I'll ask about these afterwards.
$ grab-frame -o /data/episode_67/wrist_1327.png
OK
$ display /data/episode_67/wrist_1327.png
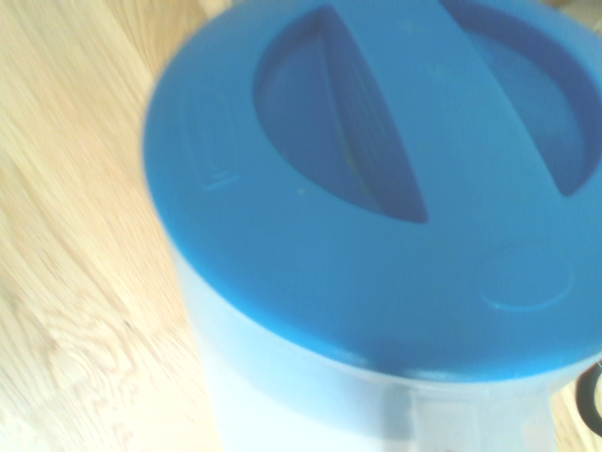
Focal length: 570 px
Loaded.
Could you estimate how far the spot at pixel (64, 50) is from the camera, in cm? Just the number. 36
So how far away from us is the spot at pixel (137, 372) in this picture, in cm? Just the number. 42
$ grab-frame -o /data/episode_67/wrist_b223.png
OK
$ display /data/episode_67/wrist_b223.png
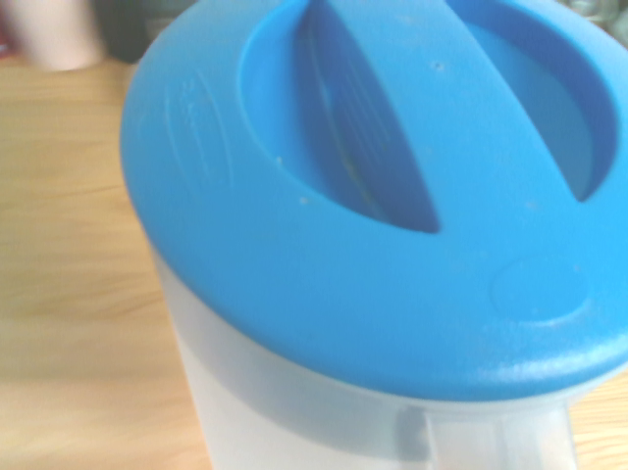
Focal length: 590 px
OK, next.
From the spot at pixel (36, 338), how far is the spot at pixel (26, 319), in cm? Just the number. 2
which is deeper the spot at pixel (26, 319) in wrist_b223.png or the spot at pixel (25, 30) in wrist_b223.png spot at pixel (25, 30) in wrist_b223.png
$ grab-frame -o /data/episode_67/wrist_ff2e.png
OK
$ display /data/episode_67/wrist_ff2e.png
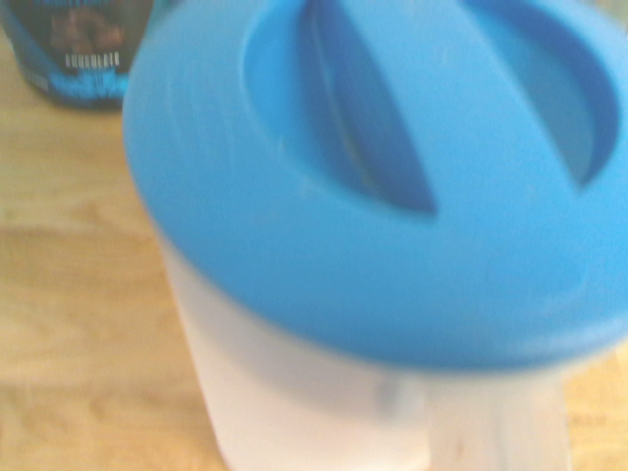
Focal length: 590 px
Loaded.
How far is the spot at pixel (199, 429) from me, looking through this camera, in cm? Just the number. 30
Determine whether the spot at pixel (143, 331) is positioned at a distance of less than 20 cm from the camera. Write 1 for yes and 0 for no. 0
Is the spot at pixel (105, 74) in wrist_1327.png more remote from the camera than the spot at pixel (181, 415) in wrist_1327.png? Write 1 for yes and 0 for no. 0
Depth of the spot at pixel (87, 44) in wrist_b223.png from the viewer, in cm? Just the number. 62
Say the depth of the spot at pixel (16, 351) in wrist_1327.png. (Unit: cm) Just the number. 40
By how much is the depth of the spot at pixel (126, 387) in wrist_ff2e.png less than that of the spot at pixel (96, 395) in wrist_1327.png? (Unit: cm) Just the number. 11
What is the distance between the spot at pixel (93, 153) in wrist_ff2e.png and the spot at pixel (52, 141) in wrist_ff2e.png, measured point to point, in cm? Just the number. 3
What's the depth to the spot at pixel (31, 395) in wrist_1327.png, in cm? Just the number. 41
